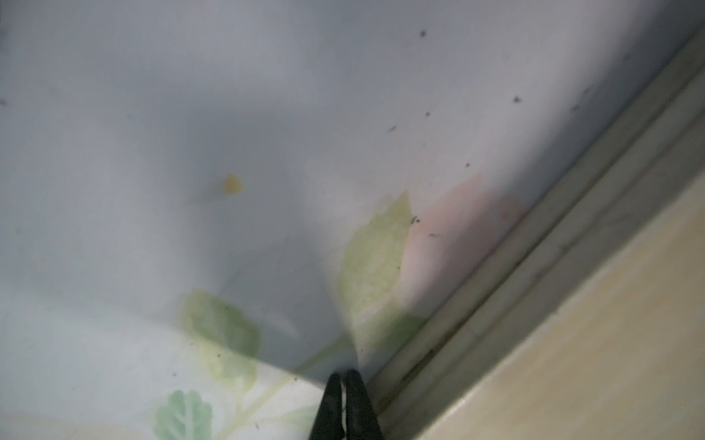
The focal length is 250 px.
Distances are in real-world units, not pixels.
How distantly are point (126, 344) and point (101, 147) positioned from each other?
5.7 centimetres

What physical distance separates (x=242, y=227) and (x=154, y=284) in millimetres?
31

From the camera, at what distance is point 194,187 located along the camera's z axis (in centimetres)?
6.1

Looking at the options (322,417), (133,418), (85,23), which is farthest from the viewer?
(133,418)

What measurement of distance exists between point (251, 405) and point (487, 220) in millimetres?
106

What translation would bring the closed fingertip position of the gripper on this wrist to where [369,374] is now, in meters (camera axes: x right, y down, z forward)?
(0.010, 0.001, 0.002)

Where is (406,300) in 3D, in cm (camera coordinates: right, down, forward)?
(2.1, 2.1, 8.4)

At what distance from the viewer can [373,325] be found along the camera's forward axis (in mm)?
86

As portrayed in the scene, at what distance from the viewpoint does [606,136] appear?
0.067m

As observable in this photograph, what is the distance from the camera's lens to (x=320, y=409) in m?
0.074

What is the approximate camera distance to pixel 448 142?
0.065m

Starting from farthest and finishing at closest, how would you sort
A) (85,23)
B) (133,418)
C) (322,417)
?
(133,418) → (322,417) → (85,23)

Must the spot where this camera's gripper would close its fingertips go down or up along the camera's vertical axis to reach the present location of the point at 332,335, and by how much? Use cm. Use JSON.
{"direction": "up", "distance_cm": 1.8}

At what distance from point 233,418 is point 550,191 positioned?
0.443 feet

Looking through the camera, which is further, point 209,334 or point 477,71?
point 209,334

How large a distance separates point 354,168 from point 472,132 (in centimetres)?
3.2

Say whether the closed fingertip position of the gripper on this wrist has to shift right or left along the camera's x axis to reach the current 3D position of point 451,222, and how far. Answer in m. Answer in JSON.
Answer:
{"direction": "right", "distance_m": 0.032}

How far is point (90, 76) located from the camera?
0.051 meters

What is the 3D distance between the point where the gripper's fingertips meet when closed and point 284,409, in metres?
0.029

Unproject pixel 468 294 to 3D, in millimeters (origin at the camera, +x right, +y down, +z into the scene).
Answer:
(40, 18, 81)

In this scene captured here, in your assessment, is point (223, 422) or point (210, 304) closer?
point (210, 304)

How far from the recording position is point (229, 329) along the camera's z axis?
0.080 metres

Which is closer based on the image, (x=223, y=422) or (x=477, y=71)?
(x=477, y=71)

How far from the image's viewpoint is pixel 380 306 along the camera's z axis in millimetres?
83

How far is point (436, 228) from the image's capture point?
0.243 feet

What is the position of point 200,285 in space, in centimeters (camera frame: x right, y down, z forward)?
(-4.2, 1.4, 7.2)
